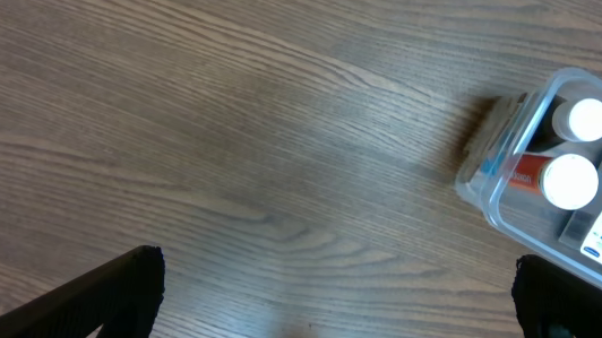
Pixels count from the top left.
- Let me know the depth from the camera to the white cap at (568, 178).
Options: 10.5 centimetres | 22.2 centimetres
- 22.2 centimetres
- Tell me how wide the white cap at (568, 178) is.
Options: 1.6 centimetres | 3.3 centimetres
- 3.3 centimetres
